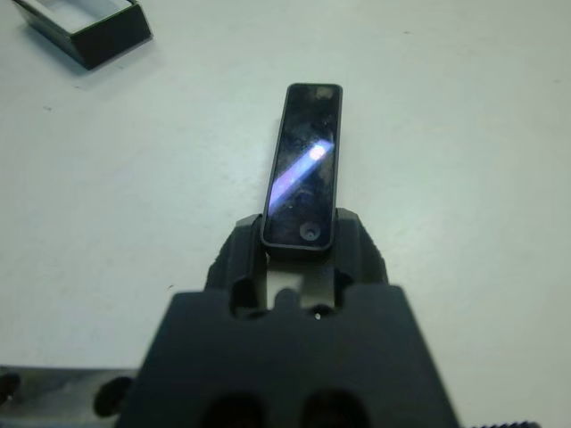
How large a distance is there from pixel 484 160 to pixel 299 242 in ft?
0.371

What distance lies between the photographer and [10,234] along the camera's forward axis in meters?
0.117

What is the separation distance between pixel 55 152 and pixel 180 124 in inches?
2.59

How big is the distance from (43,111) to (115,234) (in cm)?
10.2

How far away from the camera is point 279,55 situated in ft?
0.566

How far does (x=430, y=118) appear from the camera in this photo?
15.0cm

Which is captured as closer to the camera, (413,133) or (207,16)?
(413,133)

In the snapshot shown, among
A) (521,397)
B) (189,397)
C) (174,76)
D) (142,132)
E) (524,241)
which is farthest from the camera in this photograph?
(174,76)

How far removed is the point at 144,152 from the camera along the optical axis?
5.44 inches

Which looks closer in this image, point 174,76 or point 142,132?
point 142,132

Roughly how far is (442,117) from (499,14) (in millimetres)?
134

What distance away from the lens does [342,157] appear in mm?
139

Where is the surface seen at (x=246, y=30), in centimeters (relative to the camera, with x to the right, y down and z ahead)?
(-3.4, -13.9, 18.5)

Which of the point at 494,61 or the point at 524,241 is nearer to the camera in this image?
the point at 524,241

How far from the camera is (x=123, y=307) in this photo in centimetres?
10.5

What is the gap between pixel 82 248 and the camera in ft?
0.378

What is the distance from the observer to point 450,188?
131 millimetres

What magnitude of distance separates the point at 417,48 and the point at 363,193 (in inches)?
4.91

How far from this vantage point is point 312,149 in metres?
0.114

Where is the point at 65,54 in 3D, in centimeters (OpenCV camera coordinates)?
(-15.4, -11.7, 17.2)

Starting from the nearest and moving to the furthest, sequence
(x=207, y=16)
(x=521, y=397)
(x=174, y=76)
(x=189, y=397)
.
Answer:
(x=189, y=397) < (x=521, y=397) < (x=174, y=76) < (x=207, y=16)

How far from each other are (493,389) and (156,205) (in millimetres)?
158

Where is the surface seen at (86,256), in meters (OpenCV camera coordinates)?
(-0.090, 0.012, 0.114)
